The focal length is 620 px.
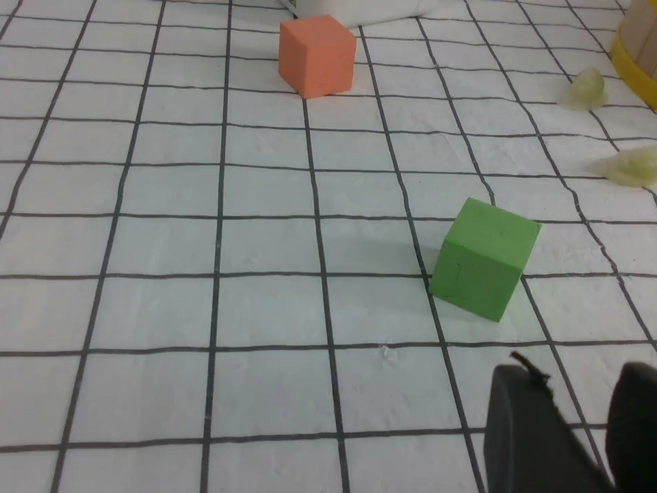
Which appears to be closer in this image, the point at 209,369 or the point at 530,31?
the point at 209,369

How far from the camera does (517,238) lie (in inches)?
10.67

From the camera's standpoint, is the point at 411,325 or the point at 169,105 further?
the point at 169,105

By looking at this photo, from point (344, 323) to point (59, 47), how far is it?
28.6 centimetres

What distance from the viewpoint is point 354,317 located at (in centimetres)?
27.7

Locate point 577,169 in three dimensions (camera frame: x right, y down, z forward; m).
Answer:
(0.153, -0.047, 0.379)

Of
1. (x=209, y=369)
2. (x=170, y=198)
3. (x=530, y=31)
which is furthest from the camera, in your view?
(x=530, y=31)

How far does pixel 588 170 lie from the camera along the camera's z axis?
1.246 ft

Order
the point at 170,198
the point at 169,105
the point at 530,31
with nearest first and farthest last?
the point at 170,198, the point at 169,105, the point at 530,31

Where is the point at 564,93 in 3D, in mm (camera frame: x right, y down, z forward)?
(168, -109, 443)

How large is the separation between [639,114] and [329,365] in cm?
31.2

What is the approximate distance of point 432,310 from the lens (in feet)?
0.93

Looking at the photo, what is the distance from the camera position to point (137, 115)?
1.214ft

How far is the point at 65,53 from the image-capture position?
411 millimetres

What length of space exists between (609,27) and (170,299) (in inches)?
18.17

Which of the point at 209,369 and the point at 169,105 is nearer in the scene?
the point at 209,369

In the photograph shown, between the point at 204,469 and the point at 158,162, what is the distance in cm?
18.0

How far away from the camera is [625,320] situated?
0.973 feet

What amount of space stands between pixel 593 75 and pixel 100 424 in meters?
0.39

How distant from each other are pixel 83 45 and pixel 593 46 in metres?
0.39

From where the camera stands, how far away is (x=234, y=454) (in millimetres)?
226

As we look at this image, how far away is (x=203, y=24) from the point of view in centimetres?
46.1

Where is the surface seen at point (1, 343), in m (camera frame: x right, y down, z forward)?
(-0.131, 0.039, 0.249)
